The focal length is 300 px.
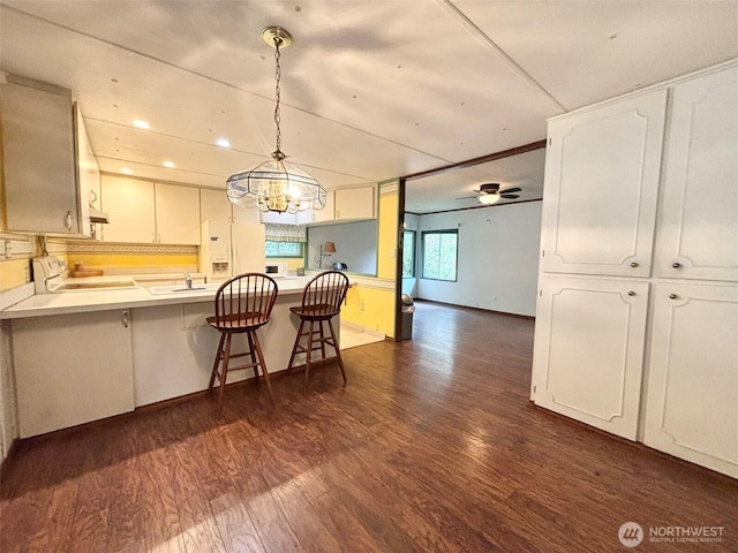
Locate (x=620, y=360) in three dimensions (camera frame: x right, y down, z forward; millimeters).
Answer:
(1681, 558, 2008)

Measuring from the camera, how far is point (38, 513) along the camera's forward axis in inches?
54.7

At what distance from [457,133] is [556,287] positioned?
1531mm

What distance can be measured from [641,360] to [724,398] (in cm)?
37

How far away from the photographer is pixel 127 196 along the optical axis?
13.7ft

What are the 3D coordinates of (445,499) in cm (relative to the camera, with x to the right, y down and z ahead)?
(39, 112, 151)

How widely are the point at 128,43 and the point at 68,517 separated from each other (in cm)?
231

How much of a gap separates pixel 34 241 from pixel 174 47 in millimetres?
2045

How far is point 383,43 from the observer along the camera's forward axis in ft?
4.95

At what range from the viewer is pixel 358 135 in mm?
2707

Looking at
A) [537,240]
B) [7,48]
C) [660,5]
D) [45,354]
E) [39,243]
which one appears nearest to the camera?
[660,5]

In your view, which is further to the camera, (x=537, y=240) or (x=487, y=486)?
(x=537, y=240)

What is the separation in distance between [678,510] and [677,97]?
2242mm

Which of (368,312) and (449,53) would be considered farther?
(368,312)

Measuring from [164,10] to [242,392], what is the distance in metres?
2.58

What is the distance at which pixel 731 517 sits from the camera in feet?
4.73

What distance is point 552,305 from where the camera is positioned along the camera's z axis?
2.33 meters

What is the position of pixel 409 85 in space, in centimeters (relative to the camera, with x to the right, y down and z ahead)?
(26, -120, 189)

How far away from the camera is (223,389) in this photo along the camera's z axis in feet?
7.38

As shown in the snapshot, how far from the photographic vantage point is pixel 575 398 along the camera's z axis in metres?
2.22

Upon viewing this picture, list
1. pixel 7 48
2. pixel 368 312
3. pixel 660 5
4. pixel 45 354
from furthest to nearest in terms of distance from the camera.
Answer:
pixel 368 312, pixel 45 354, pixel 7 48, pixel 660 5

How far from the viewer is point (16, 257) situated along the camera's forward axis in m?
2.01

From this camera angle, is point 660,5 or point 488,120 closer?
point 660,5
